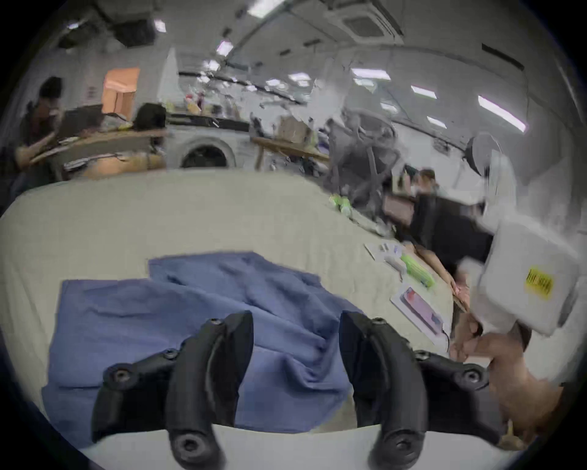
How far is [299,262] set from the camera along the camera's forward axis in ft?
1.290

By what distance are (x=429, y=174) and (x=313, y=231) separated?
5.965ft

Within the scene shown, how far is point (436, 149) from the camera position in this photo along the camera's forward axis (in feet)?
15.083

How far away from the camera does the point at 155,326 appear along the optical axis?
0.171 meters

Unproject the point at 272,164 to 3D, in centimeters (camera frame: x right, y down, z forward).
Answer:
(-47.4, -157.4, 364.2)

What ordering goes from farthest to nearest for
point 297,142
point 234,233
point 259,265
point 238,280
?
point 297,142
point 234,233
point 259,265
point 238,280

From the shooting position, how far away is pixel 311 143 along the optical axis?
148.7cm

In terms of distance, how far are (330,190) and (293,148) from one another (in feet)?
1.632

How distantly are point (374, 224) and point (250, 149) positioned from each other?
0.994 metres

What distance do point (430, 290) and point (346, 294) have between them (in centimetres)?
37.9

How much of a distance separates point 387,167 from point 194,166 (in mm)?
1301

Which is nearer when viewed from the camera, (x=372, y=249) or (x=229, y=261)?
(x=229, y=261)

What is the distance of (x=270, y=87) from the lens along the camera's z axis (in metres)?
5.650

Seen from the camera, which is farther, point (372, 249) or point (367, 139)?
point (367, 139)

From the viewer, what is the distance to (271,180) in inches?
35.26

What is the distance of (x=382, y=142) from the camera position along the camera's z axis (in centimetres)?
91.1

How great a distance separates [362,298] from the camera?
35.5cm

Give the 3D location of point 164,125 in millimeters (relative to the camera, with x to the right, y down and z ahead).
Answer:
(-779, -664, 717)

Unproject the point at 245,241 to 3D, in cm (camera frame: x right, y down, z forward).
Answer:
(-11.1, 1.4, 39.6)

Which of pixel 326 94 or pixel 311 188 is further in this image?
pixel 326 94

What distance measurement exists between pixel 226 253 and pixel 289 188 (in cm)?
59.7

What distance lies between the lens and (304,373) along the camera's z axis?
187 mm

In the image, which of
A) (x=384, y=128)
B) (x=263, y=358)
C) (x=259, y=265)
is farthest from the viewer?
(x=384, y=128)
